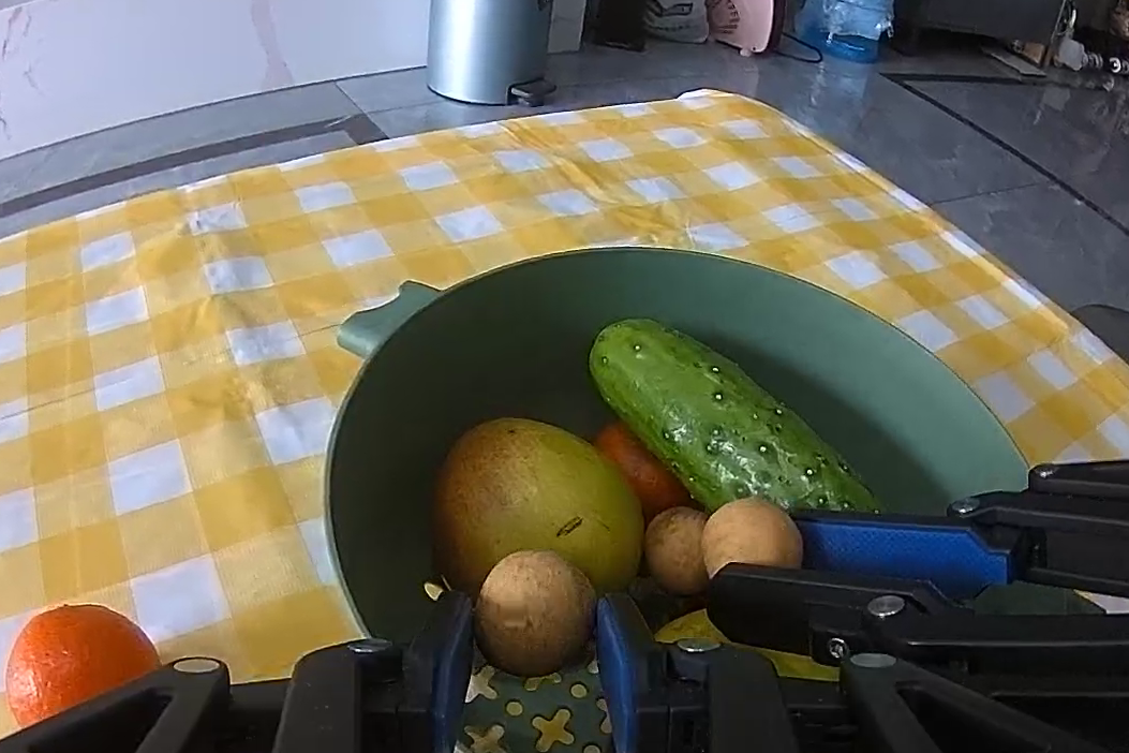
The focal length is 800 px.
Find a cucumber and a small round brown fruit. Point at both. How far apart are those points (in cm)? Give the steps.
Cucumber: pixel (691, 405), depth ≈ 22.3 cm
Small round brown fruit: pixel (536, 599), depth ≈ 14.4 cm
Gap across the image ≈ 5.6 cm
Depth gap = 22.3 − 14.4 = 7.9 cm
Distance = √(gap across the image² + depth gap²) = √(5.6² + 7.9²) = 9.7 cm
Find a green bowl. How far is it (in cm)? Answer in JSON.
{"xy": [488, 348], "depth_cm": 24.3}
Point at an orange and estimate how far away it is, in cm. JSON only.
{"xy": [71, 652], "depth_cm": 17.8}
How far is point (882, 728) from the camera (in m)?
0.077
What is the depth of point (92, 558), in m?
0.242
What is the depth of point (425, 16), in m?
1.542
